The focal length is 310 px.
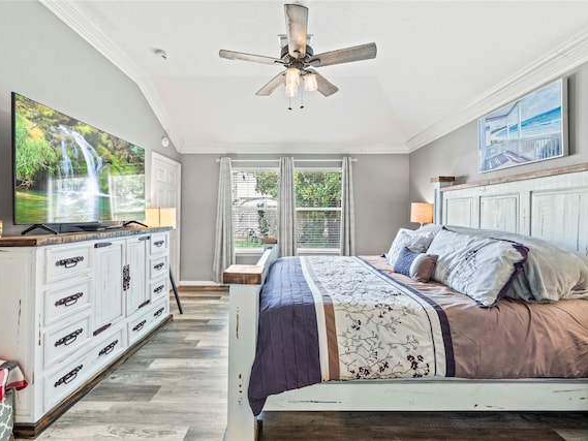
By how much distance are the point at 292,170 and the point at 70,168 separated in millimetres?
3231

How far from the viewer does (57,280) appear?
177 cm

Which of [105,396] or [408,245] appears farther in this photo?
[408,245]

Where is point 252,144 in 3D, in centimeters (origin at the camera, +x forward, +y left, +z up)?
(500, 67, 124)

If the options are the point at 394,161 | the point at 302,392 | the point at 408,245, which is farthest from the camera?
the point at 394,161

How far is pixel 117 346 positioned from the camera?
2.43m

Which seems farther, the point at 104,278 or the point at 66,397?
the point at 104,278

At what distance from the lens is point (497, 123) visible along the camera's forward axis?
282cm

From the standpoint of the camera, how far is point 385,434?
1.72 meters

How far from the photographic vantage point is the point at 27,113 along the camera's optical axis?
6.08ft

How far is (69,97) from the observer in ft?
8.25

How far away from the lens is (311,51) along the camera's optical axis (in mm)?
2261

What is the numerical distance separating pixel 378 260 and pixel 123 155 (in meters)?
2.75

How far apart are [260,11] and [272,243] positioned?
7.19 feet

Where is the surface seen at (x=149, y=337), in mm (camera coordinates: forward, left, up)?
(2926, 1383, -1115)

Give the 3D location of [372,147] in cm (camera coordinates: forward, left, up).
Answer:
(502, -125, 117)

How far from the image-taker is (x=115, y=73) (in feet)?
10.4

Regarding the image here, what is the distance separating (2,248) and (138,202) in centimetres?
172

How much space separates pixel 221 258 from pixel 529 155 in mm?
4060

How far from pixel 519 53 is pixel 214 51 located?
2.65 metres

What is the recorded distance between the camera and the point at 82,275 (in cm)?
199

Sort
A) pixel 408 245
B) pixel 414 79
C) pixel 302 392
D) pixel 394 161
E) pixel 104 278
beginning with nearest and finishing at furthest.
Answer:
pixel 302 392
pixel 104 278
pixel 408 245
pixel 414 79
pixel 394 161
